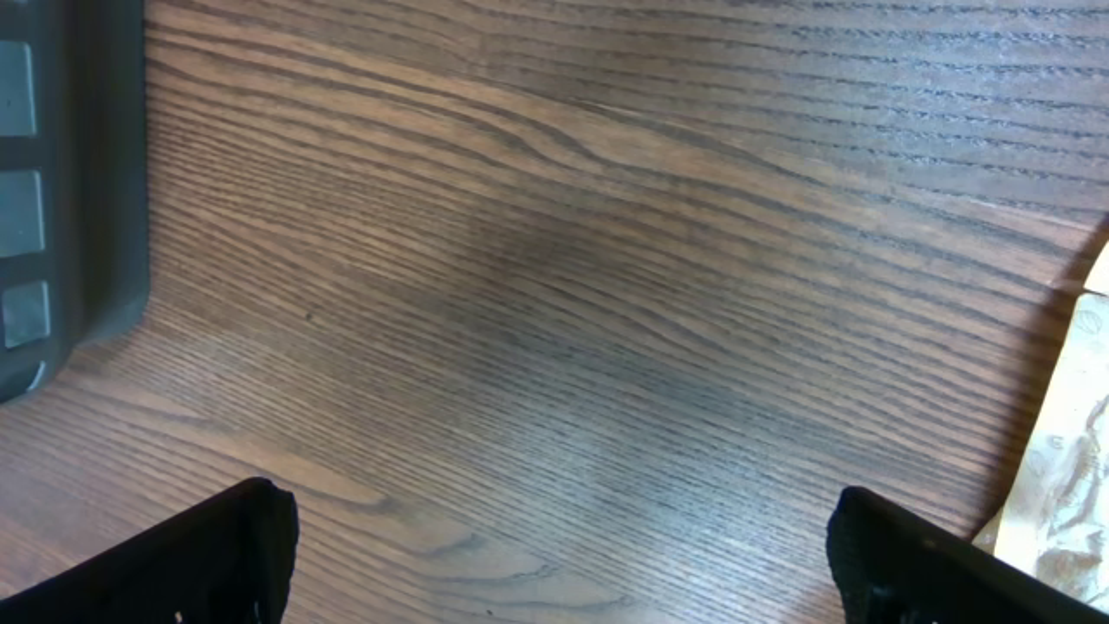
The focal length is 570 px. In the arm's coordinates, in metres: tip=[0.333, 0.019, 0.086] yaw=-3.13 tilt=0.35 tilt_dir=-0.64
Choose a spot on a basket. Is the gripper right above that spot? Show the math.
Basket: pixel (51, 174)
Going straight down, the gripper lands at: (633, 350)
Offset right in the picture ≈ -0.182 m
Offset up in the picture ≈ 0.054 m
Picture right, in the arm's axes = (cos(yaw), sin(yaw)) = (cos(-3.13), sin(-3.13)) = (-1.000, -0.012)
Picture up, in the arm's axes = (-sin(yaw), cos(yaw)) = (0.012, -1.000)
Move = offset right * picture right + offset up * picture up = -0.182 * (-1.000, -0.012) + 0.054 * (0.012, -1.000) = (0.183, -0.052) m
Goal = tip + move = (0.333, 0.019) + (0.183, -0.052) = (0.516, -0.033) m
Length of the move = sqrt(0.183^2 + (-0.052)^2) = 0.190 m
Lined up (within 0.02 m)? 0.190 >= 0.02, so no
